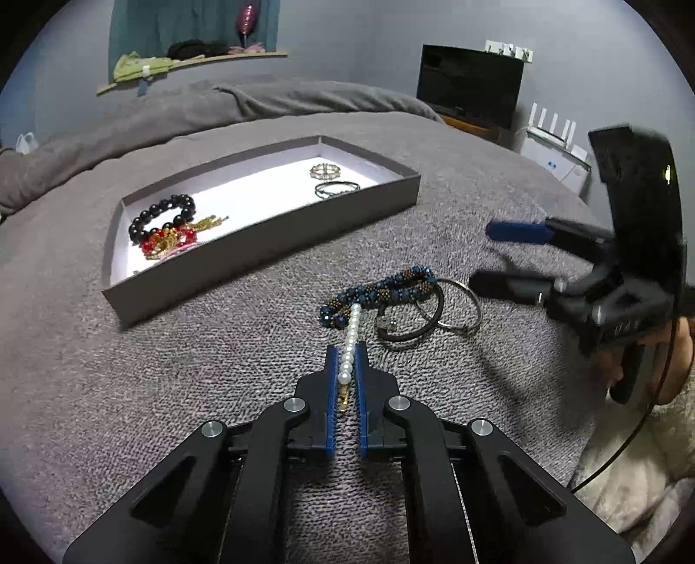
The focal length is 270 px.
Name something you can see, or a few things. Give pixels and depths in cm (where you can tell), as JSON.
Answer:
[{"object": "black bead bracelet", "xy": [163, 215]}, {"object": "silver hoop", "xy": [463, 310]}, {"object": "dark cord bracelet", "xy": [413, 323]}, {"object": "wall shelf", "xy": [191, 61]}, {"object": "thin bangle", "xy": [337, 188]}, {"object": "dark monitor", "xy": [471, 85], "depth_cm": 110.4}]

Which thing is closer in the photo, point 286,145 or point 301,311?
point 301,311

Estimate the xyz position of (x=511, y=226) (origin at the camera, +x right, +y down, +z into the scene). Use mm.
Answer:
(134, -49, 184)

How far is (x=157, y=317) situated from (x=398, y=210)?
0.751ft

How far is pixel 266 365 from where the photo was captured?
12.9 centimetres

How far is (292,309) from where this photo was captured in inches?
6.25

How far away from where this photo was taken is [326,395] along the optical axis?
0.280ft

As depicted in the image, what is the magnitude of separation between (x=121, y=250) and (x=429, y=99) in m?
1.879

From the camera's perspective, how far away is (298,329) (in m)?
0.148

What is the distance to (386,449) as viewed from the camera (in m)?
0.064

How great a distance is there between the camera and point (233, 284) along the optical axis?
172 mm

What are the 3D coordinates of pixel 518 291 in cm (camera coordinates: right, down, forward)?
(8.4, 0.2, 11.2)

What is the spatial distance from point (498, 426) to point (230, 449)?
124mm

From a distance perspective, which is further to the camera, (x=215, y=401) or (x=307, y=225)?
(x=307, y=225)

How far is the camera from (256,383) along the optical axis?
0.121 meters

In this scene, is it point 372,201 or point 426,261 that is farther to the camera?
point 372,201

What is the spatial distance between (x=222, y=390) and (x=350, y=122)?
68.9cm

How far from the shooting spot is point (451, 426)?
2.81 inches
